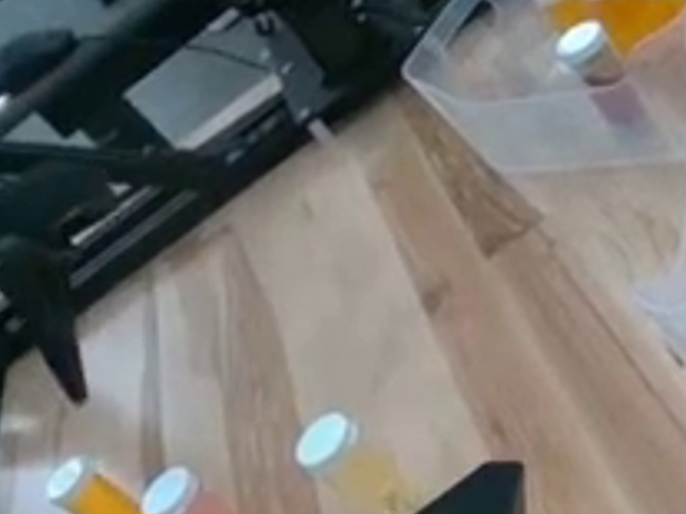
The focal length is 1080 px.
Let me know the depth of point (236, 266).
Roughly 31 in
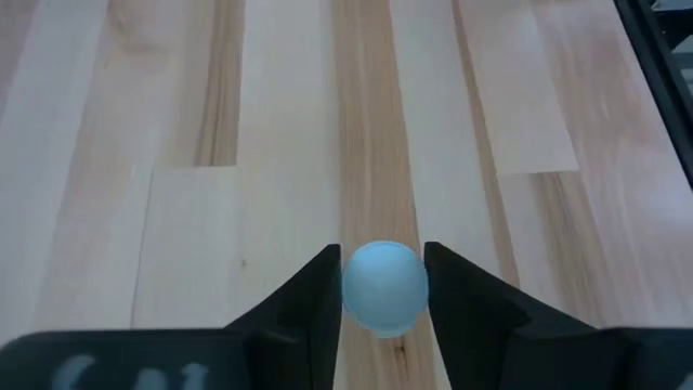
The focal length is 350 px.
Let me know the depth of point (457, 250).
Roughly 7 in
